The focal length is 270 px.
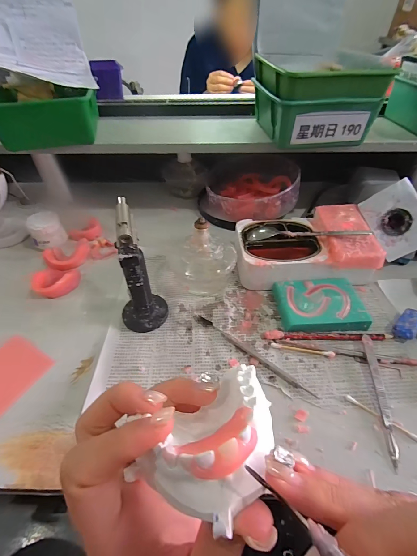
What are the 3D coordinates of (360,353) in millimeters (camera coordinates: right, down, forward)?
(180, 90, 316)

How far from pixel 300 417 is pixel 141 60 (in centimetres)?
142.6

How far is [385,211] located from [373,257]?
0.10 meters

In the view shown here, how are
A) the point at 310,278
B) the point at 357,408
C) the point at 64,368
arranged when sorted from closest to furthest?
the point at 357,408 → the point at 64,368 → the point at 310,278

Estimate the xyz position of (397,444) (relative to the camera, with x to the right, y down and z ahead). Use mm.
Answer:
(180, 158, 254)

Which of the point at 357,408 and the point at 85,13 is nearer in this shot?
the point at 357,408

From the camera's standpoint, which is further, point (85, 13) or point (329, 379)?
point (85, 13)

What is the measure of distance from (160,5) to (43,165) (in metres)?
1.00

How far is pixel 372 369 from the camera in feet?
0.98

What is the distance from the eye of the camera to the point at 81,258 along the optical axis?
44.6 centimetres

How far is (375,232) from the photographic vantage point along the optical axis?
0.41 m

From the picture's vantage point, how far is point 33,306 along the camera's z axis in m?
0.38

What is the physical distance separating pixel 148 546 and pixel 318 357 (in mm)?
262

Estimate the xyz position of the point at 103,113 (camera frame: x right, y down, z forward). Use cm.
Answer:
(-21.5, -33.8, 54.9)

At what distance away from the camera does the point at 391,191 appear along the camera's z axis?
0.40m

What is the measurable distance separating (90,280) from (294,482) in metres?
0.39

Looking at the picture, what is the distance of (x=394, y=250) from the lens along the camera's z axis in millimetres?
414

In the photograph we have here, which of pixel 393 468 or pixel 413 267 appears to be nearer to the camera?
pixel 393 468

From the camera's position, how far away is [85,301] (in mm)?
384

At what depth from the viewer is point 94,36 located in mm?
1013

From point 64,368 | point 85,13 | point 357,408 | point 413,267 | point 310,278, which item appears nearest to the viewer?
point 357,408

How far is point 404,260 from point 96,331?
1.556 feet

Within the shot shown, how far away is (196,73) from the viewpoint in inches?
46.41
